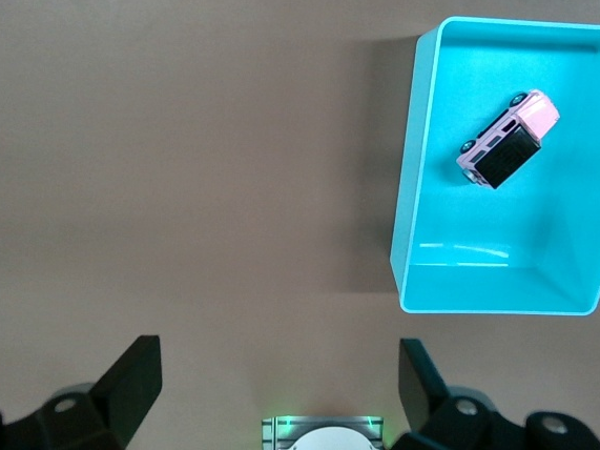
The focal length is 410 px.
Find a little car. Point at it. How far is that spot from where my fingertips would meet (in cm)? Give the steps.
Where the fingertips would meet: at (283, 347), depth ≈ 16.4 cm
Little car: at (502, 147), depth ≈ 46.7 cm
Forward = object depth - fingertip depth = 46.7 - 16.4 = 30.3 cm
Right of the fingertips ≈ 23.3 cm
Down from the fingertips ≈ -11.9 cm
Straight-line distance = √(forward² + right² + down²) = √(30.3² + 23.3² + (-11.9)²) = 40.0 cm
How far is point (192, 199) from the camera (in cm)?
52.6
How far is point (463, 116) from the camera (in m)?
0.51
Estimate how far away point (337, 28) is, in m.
0.47
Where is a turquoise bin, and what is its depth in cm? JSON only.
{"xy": [529, 245], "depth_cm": 56.9}
